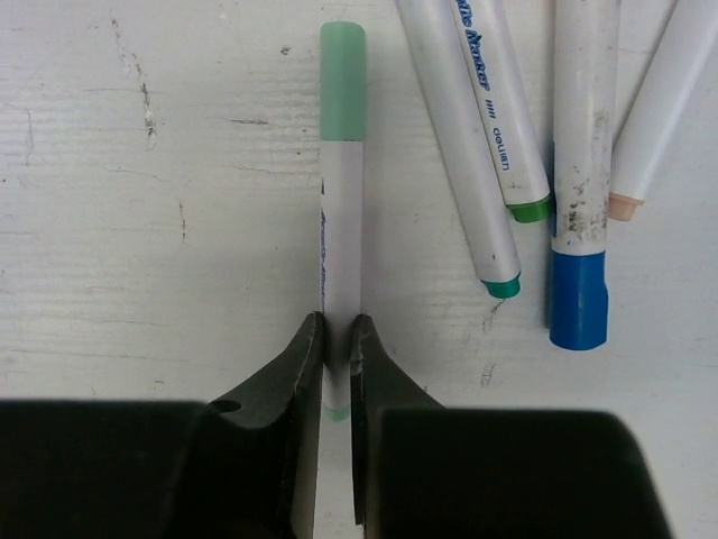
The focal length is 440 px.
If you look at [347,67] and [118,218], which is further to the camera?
[118,218]

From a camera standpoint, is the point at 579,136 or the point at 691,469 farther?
the point at 691,469

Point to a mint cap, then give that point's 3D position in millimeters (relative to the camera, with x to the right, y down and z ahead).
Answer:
(342, 67), at (-4, -55, 116)

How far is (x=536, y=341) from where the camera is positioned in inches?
5.96

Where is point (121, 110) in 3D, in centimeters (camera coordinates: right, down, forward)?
(-7.2, -5.0, 13.3)

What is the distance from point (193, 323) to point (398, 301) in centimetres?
7.2

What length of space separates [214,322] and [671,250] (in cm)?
15.3

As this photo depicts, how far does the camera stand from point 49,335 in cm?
15.7

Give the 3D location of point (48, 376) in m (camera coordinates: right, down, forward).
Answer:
(-0.116, 0.038, 0.163)

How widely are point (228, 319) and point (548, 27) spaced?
13.3cm

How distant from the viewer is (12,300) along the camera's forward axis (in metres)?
0.15

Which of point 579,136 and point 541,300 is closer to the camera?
point 579,136

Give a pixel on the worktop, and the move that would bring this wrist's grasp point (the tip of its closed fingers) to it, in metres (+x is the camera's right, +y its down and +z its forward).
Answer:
[135, 225], offset (-0.067, -0.033, -0.006)

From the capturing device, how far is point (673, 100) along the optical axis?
121 mm

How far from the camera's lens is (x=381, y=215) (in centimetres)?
14.0

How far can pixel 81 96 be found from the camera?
0.432 feet

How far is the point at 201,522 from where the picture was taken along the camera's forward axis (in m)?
0.04

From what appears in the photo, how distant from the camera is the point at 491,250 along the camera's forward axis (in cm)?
13.6

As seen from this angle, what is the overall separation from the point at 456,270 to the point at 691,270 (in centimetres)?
7.7
